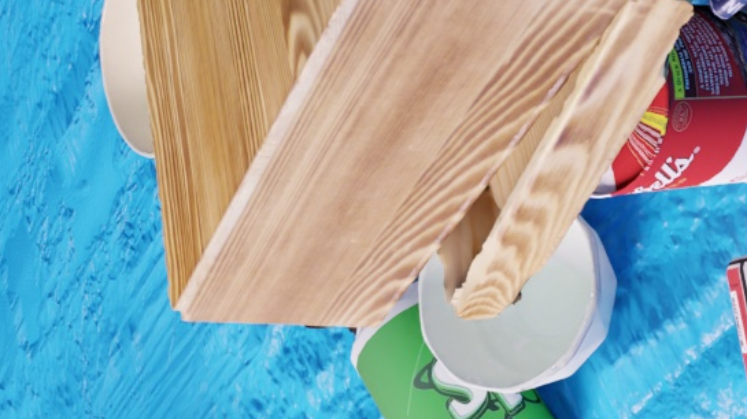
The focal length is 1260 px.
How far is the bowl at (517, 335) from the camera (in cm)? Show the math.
Edge pixels: (422, 338), (616, 285)
Real size ~ 11.3 cm
Apparent size = sqrt((616 - 422)**2 + (338 - 285)**2) = 201 px
Depth = focal length * real size / apparent size = 1260 * 11.3 / 201 = 70.8 cm
